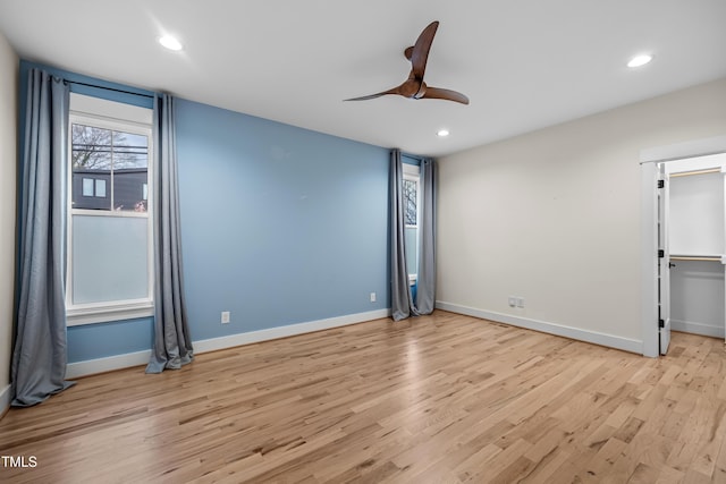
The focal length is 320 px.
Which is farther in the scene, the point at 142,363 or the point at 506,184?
the point at 506,184

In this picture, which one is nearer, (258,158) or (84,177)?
(84,177)

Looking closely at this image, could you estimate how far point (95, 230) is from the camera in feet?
9.29

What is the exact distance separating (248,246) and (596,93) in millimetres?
3931

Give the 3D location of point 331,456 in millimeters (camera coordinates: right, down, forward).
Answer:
(-172, 1185, 1741)

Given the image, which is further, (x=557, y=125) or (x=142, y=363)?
(x=557, y=125)

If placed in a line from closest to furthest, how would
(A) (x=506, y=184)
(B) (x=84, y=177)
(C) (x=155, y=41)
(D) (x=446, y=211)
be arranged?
(C) (x=155, y=41)
(B) (x=84, y=177)
(A) (x=506, y=184)
(D) (x=446, y=211)

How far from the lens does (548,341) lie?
372 cm

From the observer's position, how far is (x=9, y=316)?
2307 mm

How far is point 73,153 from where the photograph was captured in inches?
109

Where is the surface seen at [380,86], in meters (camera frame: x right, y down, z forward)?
(0.16, -1.45, 2.94)

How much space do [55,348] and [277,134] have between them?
2891mm

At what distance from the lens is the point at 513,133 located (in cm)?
423

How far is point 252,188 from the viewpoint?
364 centimetres

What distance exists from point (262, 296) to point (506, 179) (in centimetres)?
366

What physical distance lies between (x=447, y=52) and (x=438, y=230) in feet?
11.1

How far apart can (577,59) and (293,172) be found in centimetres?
302

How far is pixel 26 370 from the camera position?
233 cm

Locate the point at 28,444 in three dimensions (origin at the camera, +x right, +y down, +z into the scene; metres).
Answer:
(-1.94, 1.18, 1.83)

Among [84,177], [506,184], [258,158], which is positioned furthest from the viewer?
[506,184]

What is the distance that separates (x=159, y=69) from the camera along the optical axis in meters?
2.65

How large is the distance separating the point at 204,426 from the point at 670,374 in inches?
150

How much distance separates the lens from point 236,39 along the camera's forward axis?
7.44 feet
